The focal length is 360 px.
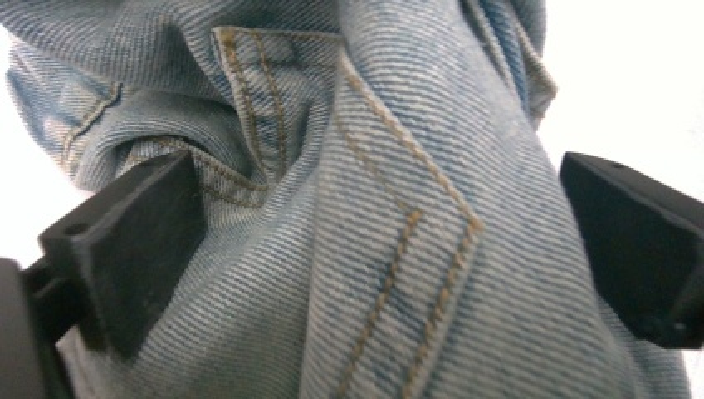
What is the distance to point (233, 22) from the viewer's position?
0.07 meters

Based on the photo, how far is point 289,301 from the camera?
5.7 centimetres

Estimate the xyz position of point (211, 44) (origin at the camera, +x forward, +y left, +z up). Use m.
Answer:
(0.071, 0.028, 0.031)

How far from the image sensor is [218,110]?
9.6 centimetres

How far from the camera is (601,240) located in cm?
7.9

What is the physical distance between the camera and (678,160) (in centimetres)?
17.0

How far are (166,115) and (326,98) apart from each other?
4.2cm

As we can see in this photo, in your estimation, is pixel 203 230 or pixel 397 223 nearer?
pixel 397 223

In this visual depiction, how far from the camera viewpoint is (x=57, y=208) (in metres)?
0.12

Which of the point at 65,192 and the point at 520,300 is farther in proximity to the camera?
the point at 65,192

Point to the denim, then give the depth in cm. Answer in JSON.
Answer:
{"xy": [391, 250], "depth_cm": 4.4}

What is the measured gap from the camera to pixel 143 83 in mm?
80

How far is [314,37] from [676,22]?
221 millimetres

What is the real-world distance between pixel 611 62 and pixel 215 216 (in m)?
0.20

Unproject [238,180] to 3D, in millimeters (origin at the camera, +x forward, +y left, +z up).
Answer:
(84, 27, 5)

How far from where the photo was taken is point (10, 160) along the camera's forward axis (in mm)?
124

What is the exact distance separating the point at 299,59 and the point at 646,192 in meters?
0.08

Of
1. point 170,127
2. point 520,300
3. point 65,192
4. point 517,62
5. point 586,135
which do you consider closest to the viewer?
point 520,300
